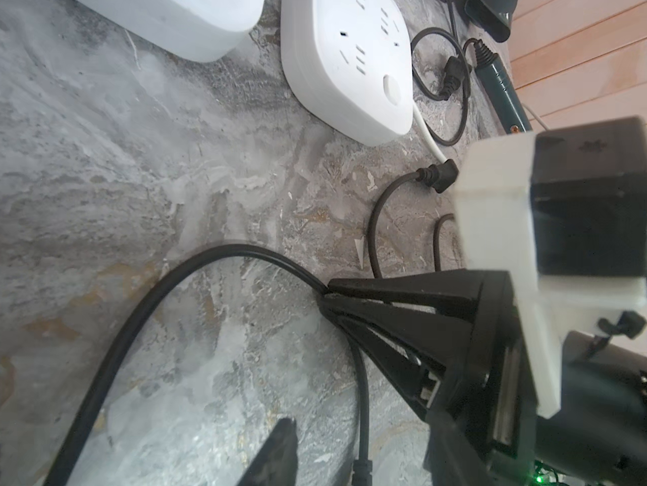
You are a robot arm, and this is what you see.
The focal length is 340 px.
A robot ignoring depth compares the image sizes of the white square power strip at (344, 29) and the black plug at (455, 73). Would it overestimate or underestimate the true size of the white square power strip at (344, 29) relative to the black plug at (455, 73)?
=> Overestimate
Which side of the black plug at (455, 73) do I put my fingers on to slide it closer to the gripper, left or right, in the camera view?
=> Right
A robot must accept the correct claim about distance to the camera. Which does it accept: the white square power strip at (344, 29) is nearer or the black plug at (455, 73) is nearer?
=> The white square power strip is nearer
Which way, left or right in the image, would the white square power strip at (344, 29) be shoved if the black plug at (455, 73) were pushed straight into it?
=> Left
